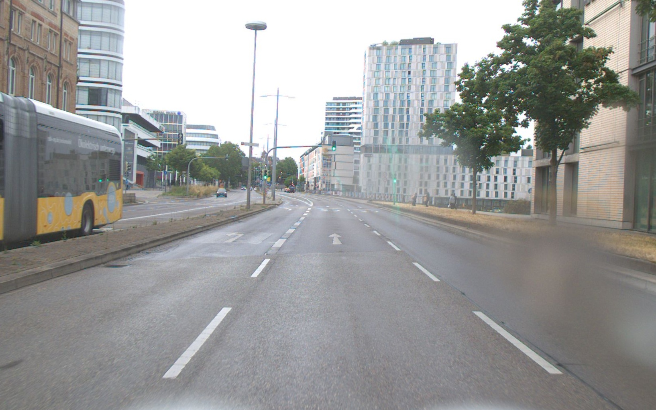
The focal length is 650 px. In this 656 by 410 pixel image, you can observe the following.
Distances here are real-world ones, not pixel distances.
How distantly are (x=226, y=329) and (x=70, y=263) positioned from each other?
18.2 feet

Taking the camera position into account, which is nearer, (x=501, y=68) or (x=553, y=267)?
(x=553, y=267)

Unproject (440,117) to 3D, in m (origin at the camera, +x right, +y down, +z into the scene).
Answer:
(7.62, -5.68, 43.60)

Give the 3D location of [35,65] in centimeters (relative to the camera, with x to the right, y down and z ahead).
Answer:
(-2053, -934, 4583)

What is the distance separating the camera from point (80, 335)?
6.84 m

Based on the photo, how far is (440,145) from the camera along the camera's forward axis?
4507 centimetres

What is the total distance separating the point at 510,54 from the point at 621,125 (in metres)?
8.82

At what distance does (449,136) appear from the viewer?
148 ft

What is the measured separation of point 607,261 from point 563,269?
47.5 inches

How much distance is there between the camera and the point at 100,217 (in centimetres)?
1984

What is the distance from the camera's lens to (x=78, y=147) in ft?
58.8

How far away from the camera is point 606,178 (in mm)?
34433

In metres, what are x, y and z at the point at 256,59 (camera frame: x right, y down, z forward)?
(-4.93, -9.55, 44.61)

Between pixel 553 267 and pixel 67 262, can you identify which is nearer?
pixel 67 262

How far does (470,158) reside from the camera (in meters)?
42.5

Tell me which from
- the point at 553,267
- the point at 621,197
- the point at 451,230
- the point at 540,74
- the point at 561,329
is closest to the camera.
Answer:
the point at 561,329

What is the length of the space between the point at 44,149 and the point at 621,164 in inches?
1088

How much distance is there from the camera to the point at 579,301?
9.49 meters

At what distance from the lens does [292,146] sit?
61.5m

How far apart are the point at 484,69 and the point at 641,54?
29.8ft

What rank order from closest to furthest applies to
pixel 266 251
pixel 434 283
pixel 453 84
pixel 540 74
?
pixel 434 283, pixel 266 251, pixel 540 74, pixel 453 84

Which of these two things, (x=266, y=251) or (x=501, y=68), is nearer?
(x=266, y=251)

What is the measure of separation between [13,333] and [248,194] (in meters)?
37.9
